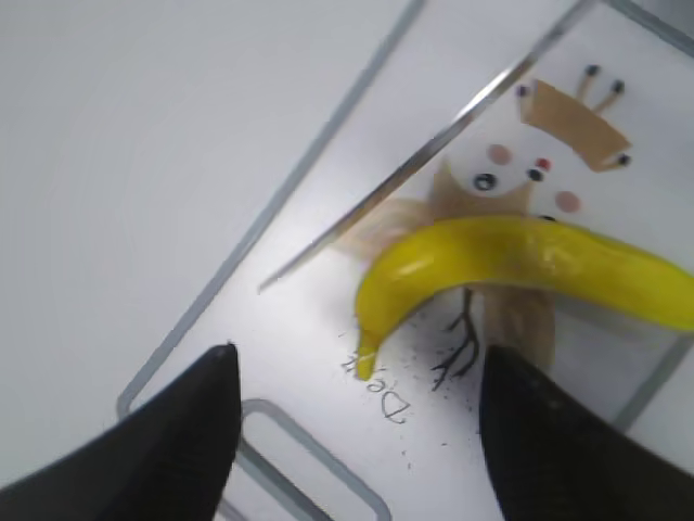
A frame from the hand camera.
Compute the depth of the point at 388,163 in camera coordinates. Roughly is fine. around 289 mm
Compute the depth of the point at 42,208 in camera coordinates. Roughly is fine. around 311 mm
Compute the depth of the point at 226,460 in camera coordinates. Roughly is fine. around 110 mm
Compute the depth of the point at 472,327 in camera coordinates. Roughly is fine. around 279 mm
Compute the depth of the point at 587,22 in camera coordinates. Roughly is fine. around 282 mm
Compute the depth of the point at 585,218 in camera coordinates. Roughly is fine. around 278 mm
Now find how far the point at 585,218 is from the point at 587,22. Roughly is fine. around 103 mm
Estimate the distance from the camera to the point at 201,307. Roughly is fine. around 295 mm
